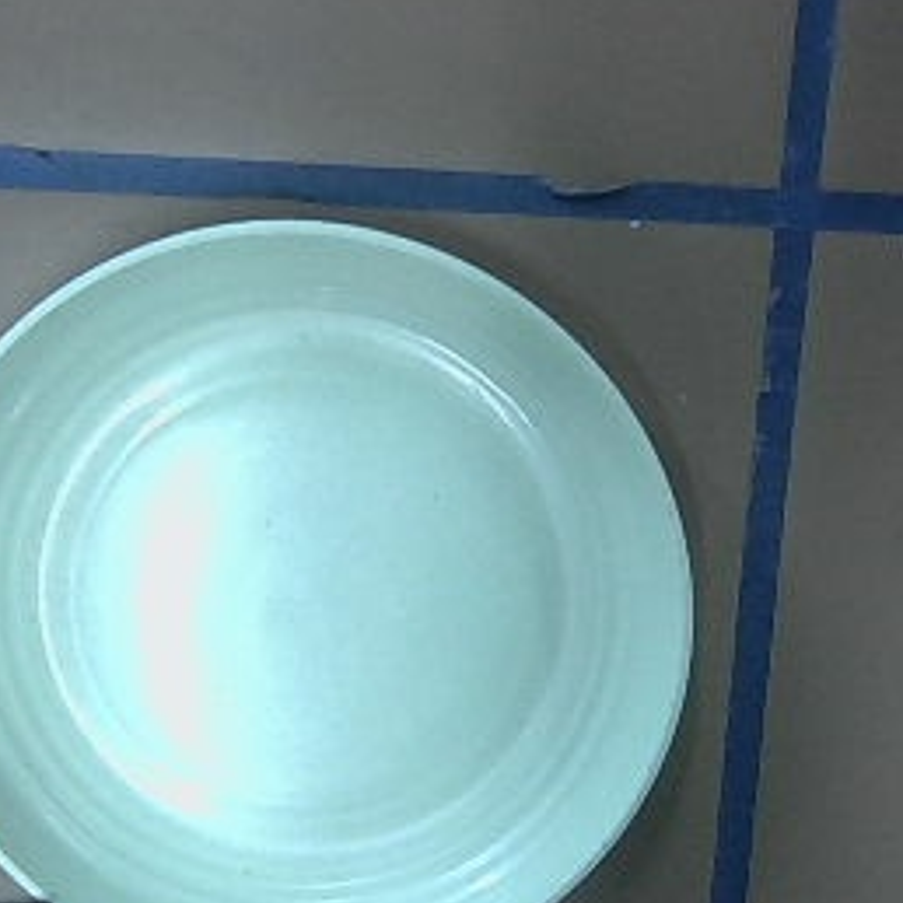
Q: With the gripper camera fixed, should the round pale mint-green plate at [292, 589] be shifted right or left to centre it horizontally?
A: Right
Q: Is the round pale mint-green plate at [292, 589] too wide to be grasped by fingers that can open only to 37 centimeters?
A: Nope
